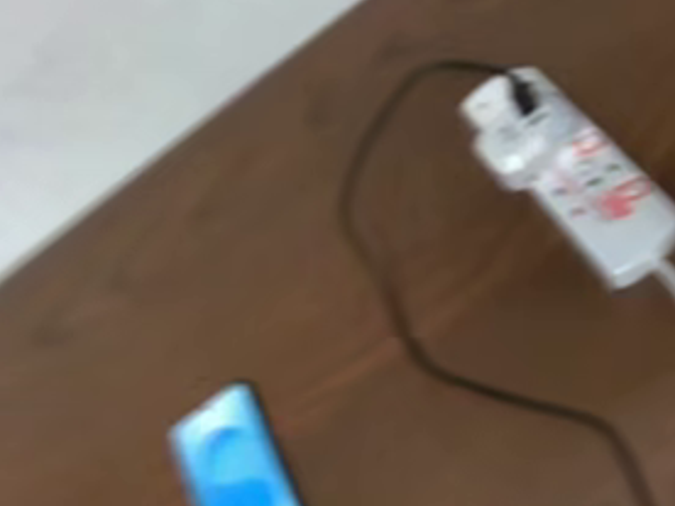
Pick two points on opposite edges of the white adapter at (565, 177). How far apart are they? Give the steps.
Real span ~ 6.9 cm
Edges: (541, 202), (607, 137)
Apparent span = sqrt((607 - 541)**2 + (202 - 137)**2) = 93 px
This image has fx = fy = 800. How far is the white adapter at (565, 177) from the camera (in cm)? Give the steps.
Distance = focal length * real span / apparent span = 800 * 6.9 / 93 = 59.4 cm
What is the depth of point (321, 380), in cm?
61.0
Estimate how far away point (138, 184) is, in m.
0.775
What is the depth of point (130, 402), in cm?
66.9
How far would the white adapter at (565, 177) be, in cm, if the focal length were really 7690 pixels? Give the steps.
Distance = focal length * real span / apparent span = 7690 * 6.9 / 93 = 570.5 cm
